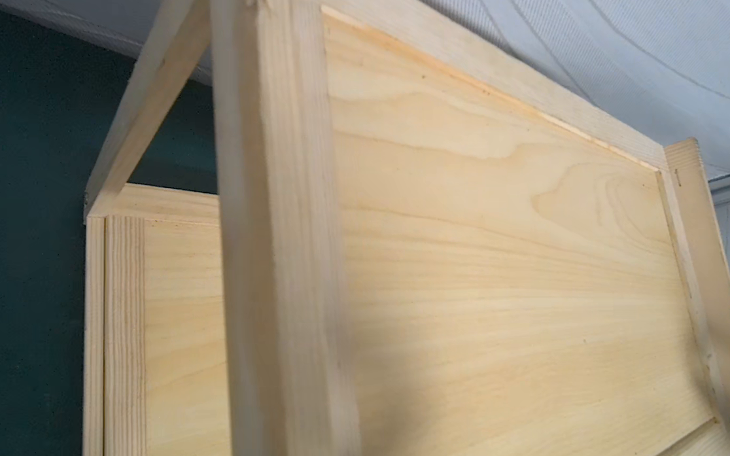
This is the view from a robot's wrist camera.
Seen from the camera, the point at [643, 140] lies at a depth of 10.8 inches.
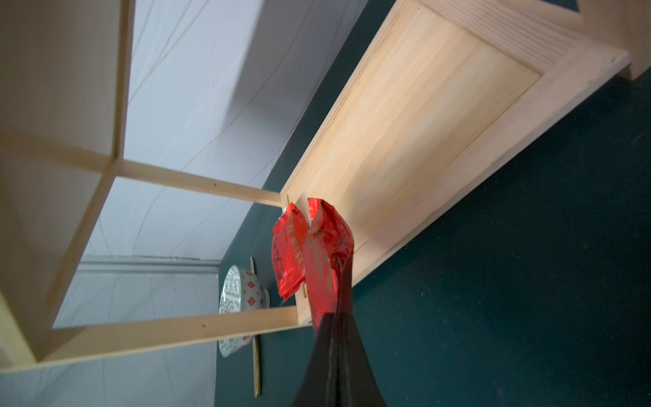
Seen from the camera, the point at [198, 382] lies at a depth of 20.9 inches.
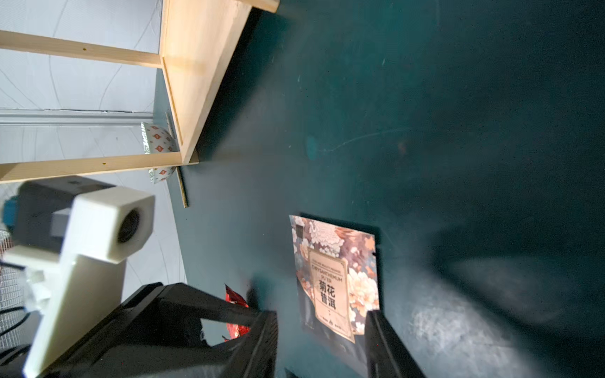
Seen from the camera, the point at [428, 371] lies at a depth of 4.1 inches.
